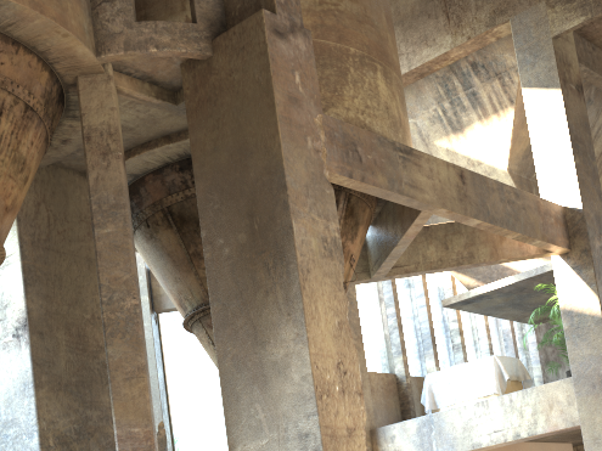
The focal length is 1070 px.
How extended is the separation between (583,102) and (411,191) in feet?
16.0

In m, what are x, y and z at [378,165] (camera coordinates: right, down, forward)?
(0.85, -0.63, 11.95)

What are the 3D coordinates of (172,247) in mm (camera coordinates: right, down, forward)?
(-1464, 262, 12450)

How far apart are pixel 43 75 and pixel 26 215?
7.10 feet

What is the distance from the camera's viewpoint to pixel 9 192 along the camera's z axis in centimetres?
974

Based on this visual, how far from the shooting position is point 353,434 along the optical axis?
8783mm

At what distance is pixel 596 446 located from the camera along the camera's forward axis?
555 inches

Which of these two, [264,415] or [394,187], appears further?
[394,187]

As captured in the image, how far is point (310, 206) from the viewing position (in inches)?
368

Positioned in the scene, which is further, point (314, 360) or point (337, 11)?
point (337, 11)

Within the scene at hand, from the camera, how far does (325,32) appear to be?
1230 centimetres

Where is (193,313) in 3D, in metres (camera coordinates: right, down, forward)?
(-1.24, 1.01, 12.51)

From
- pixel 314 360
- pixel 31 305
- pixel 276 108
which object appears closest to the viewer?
pixel 314 360

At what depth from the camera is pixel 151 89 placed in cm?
1065

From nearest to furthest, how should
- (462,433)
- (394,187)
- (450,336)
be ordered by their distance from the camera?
(394,187), (462,433), (450,336)

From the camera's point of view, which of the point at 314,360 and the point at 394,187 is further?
the point at 394,187

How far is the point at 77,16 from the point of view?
9.69 meters

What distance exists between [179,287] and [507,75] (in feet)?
23.3

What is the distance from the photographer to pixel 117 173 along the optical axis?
9.84m

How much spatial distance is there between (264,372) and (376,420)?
29.5 ft

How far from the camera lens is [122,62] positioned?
10245mm

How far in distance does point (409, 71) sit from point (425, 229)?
133 inches

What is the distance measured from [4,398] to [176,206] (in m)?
2.83
